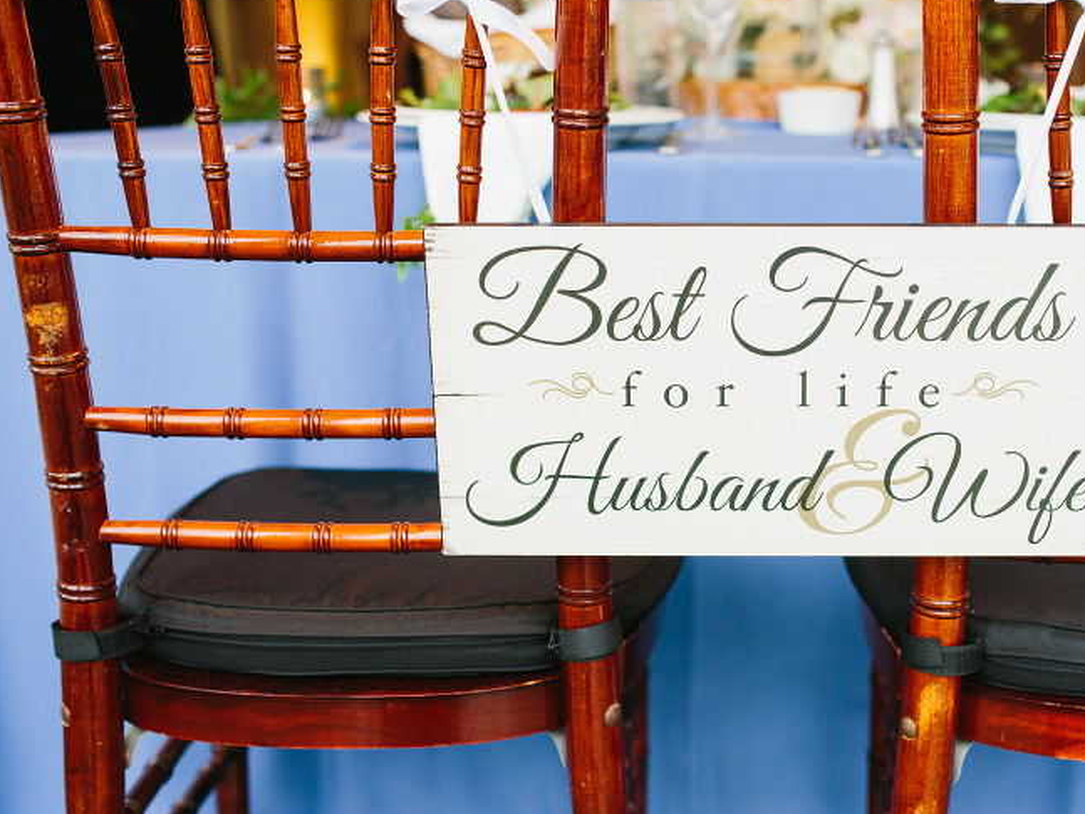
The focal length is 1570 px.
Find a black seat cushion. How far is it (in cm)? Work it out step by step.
Location: (356, 589)
Edge pixels: (124, 579), (658, 600)
Size in the image = √((658 - 124)² + (600 - 579)²) = 534 px
Actual size ≈ 37.5 cm
Depth = focal length × actual size / size in the image = 1570 × 37.5 / 534 = 110.3 cm
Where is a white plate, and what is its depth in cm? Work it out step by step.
Location: (619, 121)
Edge pixels: (358, 114), (676, 125)
Size in the image = √((676 - 358)² + (125 - 114)²) = 318 px
Actual size ≈ 29.1 cm
Depth = focal length × actual size / size in the image = 1570 × 29.1 / 318 = 143.7 cm
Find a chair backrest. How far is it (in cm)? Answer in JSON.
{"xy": [228, 242], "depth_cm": 98.8}
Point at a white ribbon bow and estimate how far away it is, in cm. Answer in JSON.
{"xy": [482, 17], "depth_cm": 95.0}
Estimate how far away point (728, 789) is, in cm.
156.4
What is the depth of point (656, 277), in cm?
93.0
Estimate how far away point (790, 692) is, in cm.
154.1
